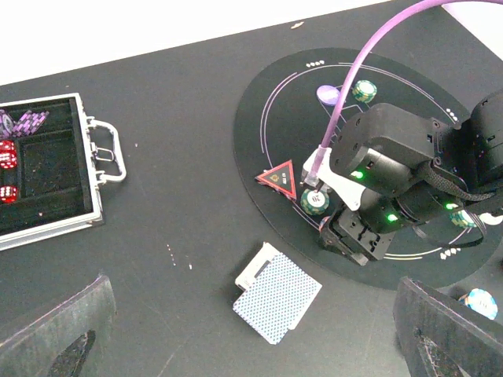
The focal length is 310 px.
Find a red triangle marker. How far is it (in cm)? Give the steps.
Pixel: (278, 178)
Edges: (262, 184), (294, 180)
Apparent span = sqrt((294 - 262)^2 + (184 - 180)^2) = 32 px
Actual span: about 4.7 cm
Depth = focal length * actual span / apparent span = 310 * 4.7 / 32 = 45.5 cm
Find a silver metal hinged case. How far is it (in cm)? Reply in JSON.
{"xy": [56, 177], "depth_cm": 41.6}
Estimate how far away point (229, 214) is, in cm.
43.7
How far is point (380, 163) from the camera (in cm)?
24.4
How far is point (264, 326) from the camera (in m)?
0.346
